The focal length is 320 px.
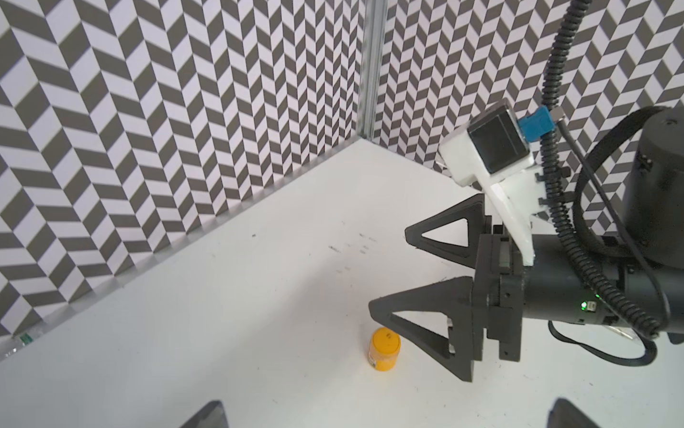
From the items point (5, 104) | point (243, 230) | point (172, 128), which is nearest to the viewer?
point (5, 104)

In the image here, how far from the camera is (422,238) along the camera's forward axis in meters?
0.30

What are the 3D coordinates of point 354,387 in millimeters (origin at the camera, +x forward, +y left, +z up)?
(338, -15, -175)

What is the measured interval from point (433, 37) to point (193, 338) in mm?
598

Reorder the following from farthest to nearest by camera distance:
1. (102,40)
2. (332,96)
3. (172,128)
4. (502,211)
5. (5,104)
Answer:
(332,96)
(172,128)
(102,40)
(5,104)
(502,211)

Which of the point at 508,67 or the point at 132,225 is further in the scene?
the point at 508,67

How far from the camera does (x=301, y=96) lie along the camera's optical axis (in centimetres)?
56.5

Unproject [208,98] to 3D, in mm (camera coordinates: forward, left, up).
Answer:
(433, 167, 137)

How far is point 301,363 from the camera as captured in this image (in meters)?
0.35

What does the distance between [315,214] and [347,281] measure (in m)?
0.14

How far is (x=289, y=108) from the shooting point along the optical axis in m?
0.56

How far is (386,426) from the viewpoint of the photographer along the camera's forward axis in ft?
1.02

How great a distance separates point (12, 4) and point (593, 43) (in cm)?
65.8

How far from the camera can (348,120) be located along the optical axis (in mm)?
716

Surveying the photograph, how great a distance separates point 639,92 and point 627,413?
1.379 feet

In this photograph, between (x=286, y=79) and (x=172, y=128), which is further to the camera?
(x=286, y=79)

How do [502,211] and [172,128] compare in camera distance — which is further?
[172,128]

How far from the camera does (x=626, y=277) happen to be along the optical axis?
0.584ft

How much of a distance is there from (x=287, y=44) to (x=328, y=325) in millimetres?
384

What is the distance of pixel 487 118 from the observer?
0.606 feet

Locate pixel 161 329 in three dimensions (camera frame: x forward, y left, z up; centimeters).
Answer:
(38.1, 20.3, -12.5)

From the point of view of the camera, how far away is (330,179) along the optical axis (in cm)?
62.2

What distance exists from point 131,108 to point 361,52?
433 millimetres
